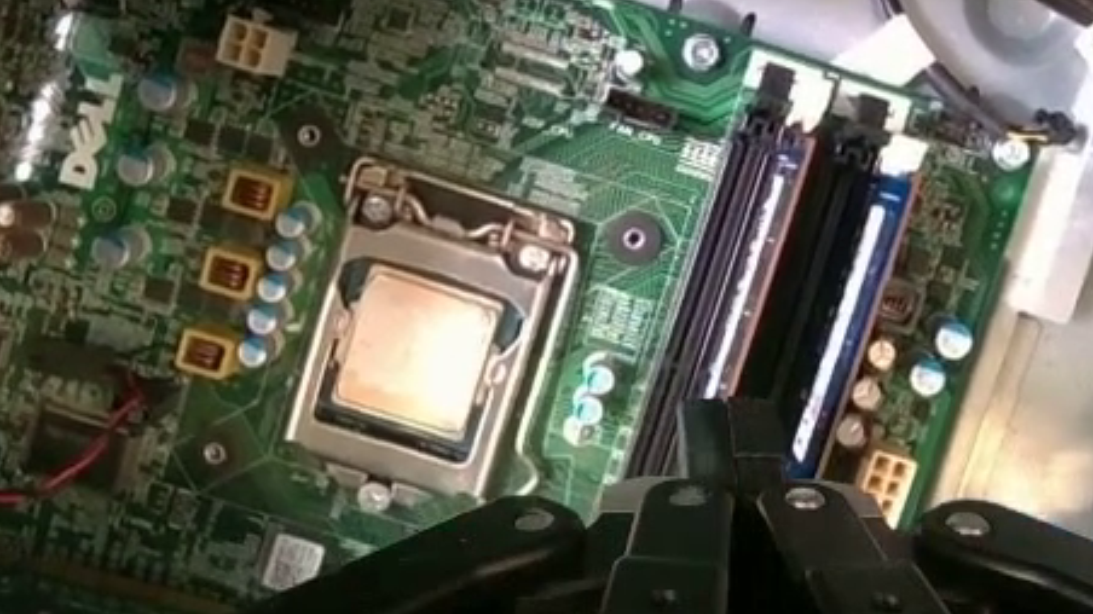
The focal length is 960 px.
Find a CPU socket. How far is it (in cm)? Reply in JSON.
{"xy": [453, 279], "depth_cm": 20.7}
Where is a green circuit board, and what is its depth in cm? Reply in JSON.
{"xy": [448, 61], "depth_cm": 20.9}
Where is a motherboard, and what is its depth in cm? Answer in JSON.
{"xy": [315, 226], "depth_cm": 20.8}
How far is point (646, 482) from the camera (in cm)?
13.4
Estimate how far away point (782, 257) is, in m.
0.206
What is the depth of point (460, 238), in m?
0.208
